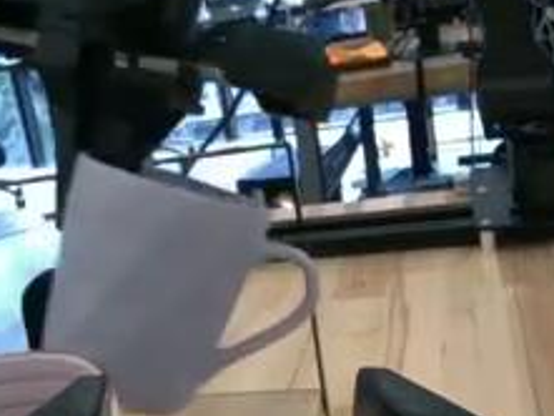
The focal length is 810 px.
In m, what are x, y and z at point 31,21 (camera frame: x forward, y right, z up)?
(0.336, -0.104, 0.079)

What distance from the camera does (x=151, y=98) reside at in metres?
0.345

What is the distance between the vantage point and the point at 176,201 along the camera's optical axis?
1.046 ft

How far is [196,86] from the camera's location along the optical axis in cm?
34.8

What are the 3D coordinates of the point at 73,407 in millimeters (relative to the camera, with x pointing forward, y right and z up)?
(88, -23, -22)

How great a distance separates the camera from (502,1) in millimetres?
635

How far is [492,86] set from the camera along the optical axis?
667 mm

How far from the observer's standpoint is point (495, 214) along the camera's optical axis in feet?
2.272

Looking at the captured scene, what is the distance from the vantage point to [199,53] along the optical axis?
339 millimetres

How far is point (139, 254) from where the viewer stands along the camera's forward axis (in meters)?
0.319

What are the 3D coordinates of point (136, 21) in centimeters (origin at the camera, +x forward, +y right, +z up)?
(32.1, -5.6, 7.4)

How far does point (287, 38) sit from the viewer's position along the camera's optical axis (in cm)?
33.4
